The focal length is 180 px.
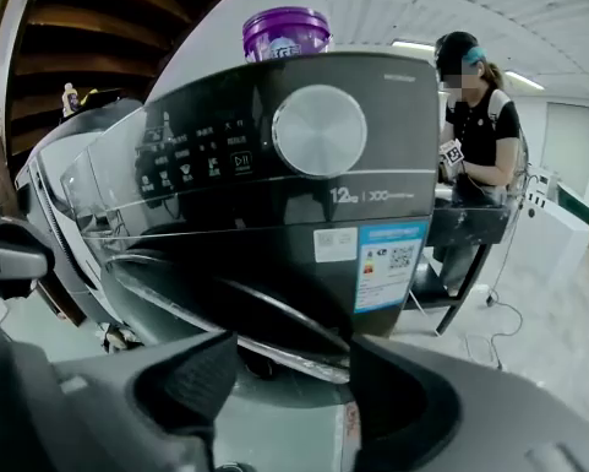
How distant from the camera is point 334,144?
11.2cm

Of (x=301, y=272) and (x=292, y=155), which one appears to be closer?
(x=292, y=155)

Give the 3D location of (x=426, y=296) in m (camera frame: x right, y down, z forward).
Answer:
(0.674, 0.300, 0.797)

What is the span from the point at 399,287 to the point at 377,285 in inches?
1.19

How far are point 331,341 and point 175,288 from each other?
0.575ft

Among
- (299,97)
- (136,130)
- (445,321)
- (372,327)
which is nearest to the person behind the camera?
(299,97)

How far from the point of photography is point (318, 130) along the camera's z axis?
0.109 meters

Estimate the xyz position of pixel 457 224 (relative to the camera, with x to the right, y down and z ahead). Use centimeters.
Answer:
(55.4, -4.2, 51.2)

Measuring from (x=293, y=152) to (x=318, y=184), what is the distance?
34mm

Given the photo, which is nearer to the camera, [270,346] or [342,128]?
[342,128]

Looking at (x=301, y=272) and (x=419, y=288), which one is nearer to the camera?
(x=301, y=272)

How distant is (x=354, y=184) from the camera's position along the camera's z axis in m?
0.137

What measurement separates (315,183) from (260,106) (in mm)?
70

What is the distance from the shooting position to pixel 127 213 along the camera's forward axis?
17.4 cm

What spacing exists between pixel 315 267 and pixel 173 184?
0.512ft

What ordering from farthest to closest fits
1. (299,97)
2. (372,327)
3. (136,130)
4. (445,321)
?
(445,321) → (372,327) → (136,130) → (299,97)

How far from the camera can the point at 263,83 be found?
0.110m

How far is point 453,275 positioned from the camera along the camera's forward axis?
0.812 meters

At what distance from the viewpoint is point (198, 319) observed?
17.2 centimetres

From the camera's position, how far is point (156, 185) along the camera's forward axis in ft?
0.501

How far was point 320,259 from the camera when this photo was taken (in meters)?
0.170

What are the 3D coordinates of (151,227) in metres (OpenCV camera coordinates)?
(-0.161, -0.011, 0.177)

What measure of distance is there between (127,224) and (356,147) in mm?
259
